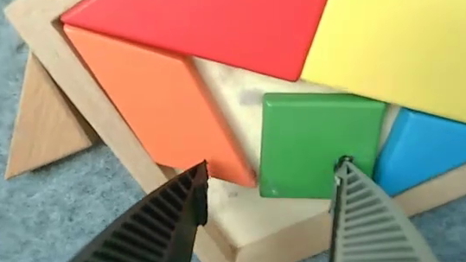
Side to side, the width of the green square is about 3.4 centimeters.
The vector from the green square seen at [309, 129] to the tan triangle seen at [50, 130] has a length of 7.7 centimeters.
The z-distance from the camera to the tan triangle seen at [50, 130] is 11.7 centimeters.
